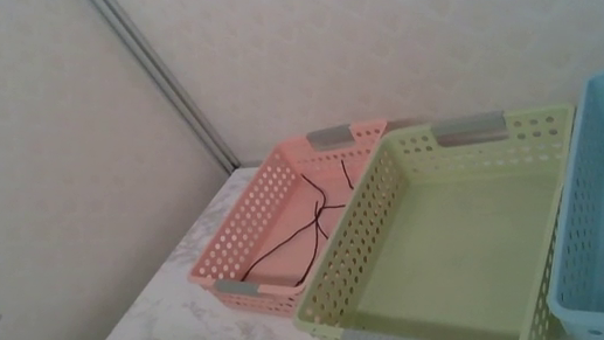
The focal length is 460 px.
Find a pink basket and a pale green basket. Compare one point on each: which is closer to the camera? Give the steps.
Pink basket: pixel (276, 205), depth ≈ 75.0 cm
Pale green basket: pixel (429, 284), depth ≈ 49.2 cm
Compare the depths: 49.2 < 75.0
Closer to the camera: pale green basket
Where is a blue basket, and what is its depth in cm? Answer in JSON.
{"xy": [588, 264], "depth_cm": 39.0}
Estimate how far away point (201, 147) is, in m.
1.02
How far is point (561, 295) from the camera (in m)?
0.33
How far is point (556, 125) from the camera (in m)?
0.46
